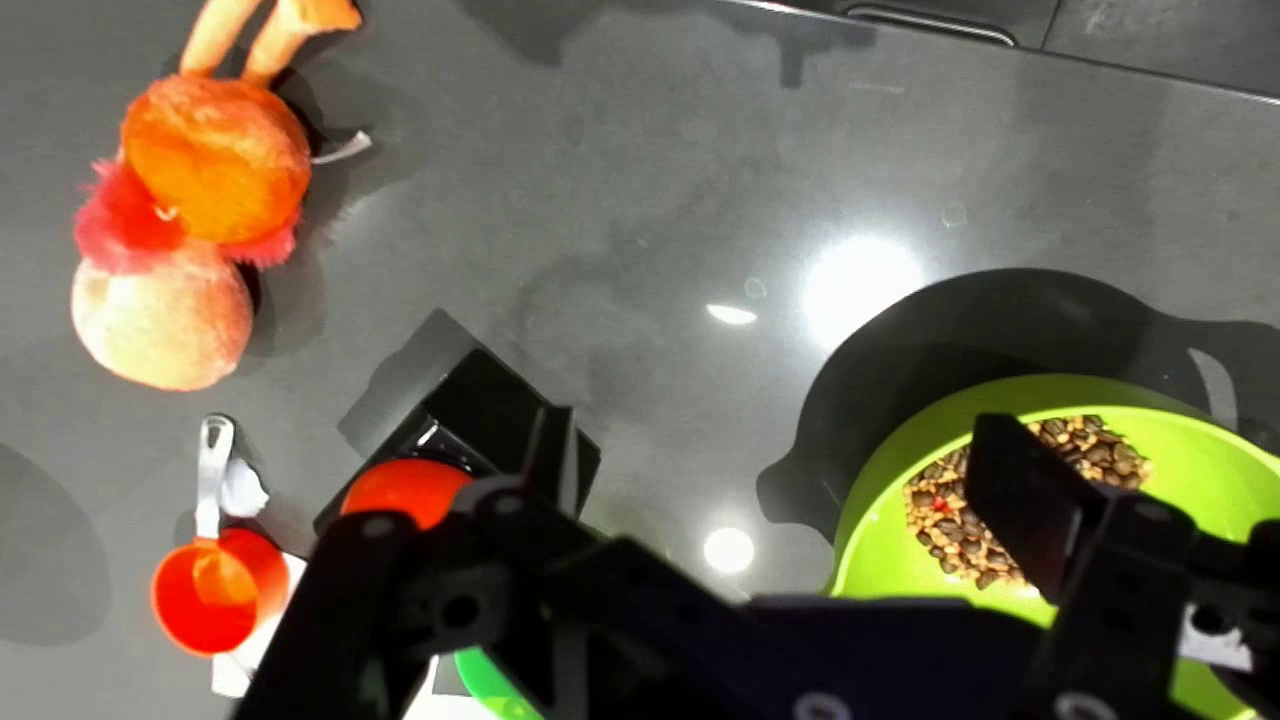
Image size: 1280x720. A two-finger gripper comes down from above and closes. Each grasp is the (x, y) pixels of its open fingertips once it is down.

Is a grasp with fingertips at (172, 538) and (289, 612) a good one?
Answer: Yes

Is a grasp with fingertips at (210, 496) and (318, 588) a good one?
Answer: No

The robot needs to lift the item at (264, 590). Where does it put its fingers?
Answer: [[178, 529], [282, 619]]

